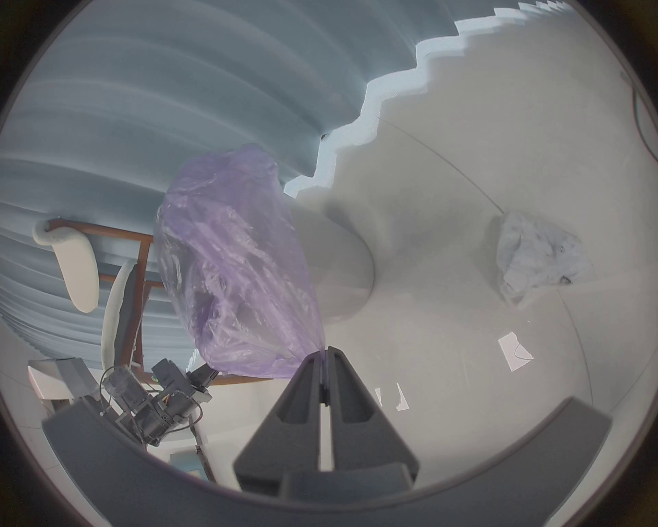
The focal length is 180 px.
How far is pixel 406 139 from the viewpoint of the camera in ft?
0.94

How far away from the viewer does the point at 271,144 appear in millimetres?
335

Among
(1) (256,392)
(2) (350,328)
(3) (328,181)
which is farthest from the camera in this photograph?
(1) (256,392)

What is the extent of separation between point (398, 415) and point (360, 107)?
0.61m

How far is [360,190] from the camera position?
1.162ft

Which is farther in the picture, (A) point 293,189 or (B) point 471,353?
(A) point 293,189

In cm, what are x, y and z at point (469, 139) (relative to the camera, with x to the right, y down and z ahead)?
(23.4, -20.5, 20.4)

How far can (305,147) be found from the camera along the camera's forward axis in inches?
15.35

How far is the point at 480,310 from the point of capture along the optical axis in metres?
0.17

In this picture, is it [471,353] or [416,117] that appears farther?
[416,117]

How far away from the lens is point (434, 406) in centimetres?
18.0

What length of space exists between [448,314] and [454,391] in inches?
4.17

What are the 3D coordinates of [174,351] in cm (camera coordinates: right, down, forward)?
(-135.0, 77.4, 115.8)

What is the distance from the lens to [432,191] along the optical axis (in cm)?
24.8

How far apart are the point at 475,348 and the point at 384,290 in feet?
0.52

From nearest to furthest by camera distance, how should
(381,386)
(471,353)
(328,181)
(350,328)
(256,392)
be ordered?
(471,353) → (381,386) → (350,328) → (328,181) → (256,392)

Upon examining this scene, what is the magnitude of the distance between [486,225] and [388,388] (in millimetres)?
276

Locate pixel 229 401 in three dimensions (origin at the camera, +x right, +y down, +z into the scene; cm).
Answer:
(-50.4, 71.0, 69.5)

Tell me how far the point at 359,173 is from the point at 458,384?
1.361 ft

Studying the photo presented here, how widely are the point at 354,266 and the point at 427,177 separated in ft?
0.64

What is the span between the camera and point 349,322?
1.041 feet

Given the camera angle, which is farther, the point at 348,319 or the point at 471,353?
the point at 348,319

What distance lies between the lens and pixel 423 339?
21.7 cm
